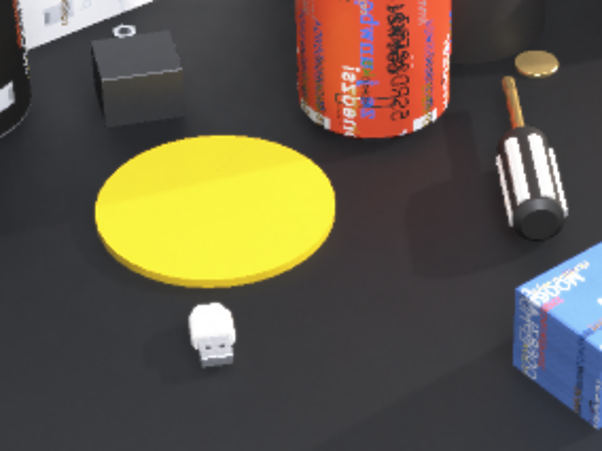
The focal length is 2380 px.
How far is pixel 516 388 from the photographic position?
88.7 centimetres

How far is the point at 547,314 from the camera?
2.831 feet

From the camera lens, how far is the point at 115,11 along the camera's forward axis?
43.13 inches

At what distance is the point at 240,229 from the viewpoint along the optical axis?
37.85 inches

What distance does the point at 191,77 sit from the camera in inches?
41.59
